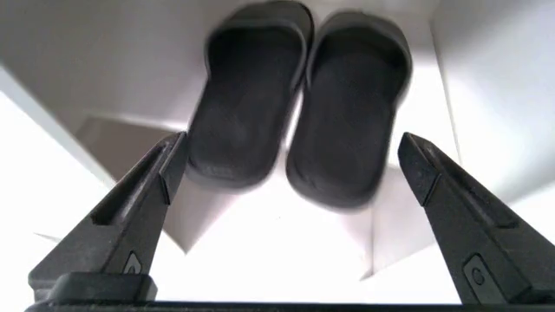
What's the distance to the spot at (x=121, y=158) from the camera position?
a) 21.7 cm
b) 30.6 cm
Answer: a
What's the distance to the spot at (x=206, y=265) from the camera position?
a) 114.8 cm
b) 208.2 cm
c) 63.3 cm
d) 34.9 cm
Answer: d
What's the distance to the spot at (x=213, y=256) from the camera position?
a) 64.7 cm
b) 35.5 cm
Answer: b
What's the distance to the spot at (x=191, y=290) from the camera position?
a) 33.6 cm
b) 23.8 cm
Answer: a
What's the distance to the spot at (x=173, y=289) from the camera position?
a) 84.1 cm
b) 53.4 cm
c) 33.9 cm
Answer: c
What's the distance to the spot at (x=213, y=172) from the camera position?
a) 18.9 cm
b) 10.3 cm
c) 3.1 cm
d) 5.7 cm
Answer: a
